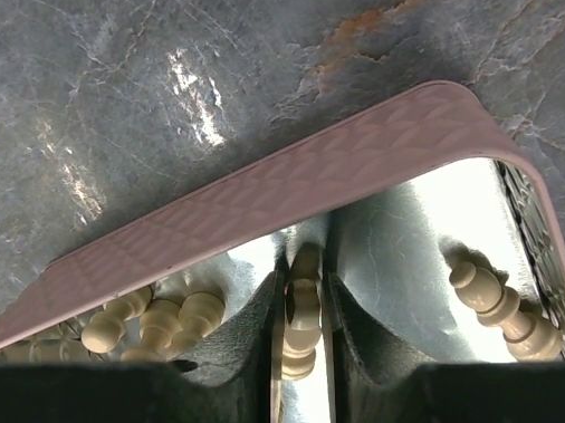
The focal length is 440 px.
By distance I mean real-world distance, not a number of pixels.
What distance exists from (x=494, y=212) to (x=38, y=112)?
145 millimetres

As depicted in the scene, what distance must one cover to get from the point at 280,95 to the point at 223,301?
0.263 ft

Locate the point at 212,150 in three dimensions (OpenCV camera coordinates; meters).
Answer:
(-0.021, -0.019, 0.138)

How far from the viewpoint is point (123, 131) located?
139mm

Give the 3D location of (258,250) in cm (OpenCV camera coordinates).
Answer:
(-0.8, 1.4, 15.1)

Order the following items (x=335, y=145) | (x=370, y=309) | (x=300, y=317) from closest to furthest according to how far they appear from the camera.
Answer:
(x=335, y=145) < (x=300, y=317) < (x=370, y=309)

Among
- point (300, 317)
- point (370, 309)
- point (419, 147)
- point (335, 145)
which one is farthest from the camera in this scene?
point (370, 309)

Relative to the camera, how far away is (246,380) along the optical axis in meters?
0.064

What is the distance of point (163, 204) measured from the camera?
0.493 ft

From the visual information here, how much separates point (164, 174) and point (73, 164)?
31 mm

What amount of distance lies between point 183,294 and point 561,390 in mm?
146

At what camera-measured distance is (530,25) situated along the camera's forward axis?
108mm

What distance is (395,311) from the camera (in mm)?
156

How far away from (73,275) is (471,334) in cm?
13.7

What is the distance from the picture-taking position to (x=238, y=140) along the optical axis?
0.135 metres

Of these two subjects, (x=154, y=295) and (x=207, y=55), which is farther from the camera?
(x=154, y=295)

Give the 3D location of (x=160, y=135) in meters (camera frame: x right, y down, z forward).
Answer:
(-0.038, -0.023, 0.138)

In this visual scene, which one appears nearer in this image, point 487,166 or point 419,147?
point 419,147

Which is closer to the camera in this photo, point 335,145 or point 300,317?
point 335,145

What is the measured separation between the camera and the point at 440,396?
0.105 ft

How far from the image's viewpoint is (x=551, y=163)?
0.406 feet

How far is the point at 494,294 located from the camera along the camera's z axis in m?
0.129

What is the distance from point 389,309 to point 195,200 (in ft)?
0.258
